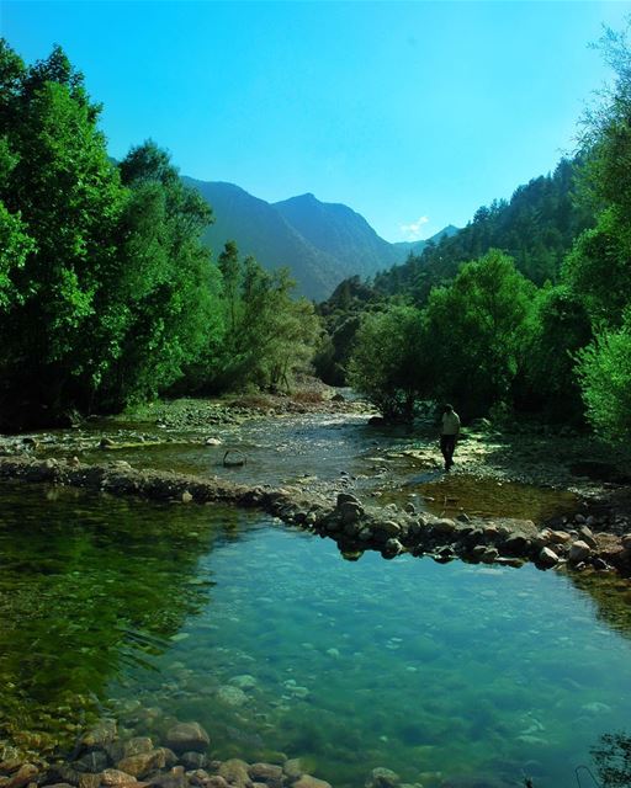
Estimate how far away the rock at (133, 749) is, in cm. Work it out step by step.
Edges: (119, 752), (153, 743)
Actual size ≈ 34.2 cm
Apparent size = √((153 − 119)² + (752 − 743)²) = 35 px
Focal length ≈ 610 px
Distance = focal length × actual size / apparent size = 610 × 34.2 / 35 = 596.1 cm
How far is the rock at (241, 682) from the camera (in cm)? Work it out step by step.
Edges: (230, 683), (256, 680)
Actual size ≈ 31.8 cm
Apparent size = √((256 − 230)² + (683 − 680)²) = 26 px
Distance = focal length × actual size / apparent size = 610 × 31.8 / 26 = 746.1 cm
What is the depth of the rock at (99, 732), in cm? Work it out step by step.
Edges: (82, 745), (114, 720)
Actual size ≈ 40.5 cm
Apparent size = √((114 − 82)² + (745 − 720)²) = 41 px
Distance = focal length × actual size / apparent size = 610 × 40.5 / 41 = 602.6 cm
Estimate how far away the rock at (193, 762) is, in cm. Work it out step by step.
Edges: (180, 761), (207, 761)
Actual size ≈ 26.1 cm
Apparent size = 207 − 180 = 27 px
Distance = focal length × actual size / apparent size = 610 × 26.1 / 27 = 589.7 cm
